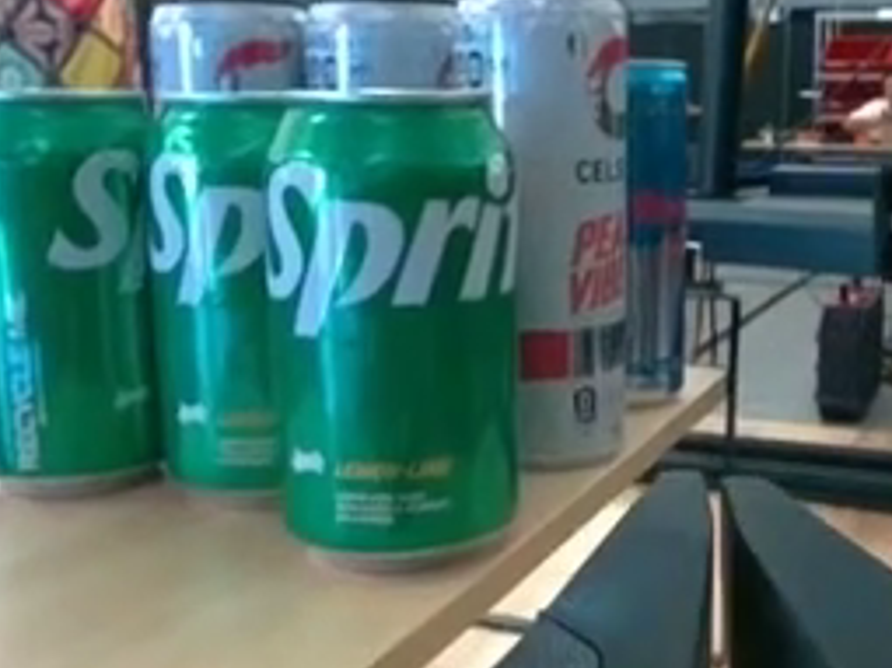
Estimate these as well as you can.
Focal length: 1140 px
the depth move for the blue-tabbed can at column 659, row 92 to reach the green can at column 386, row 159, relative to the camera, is closer
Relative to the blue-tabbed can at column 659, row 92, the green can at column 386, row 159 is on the left in the image.
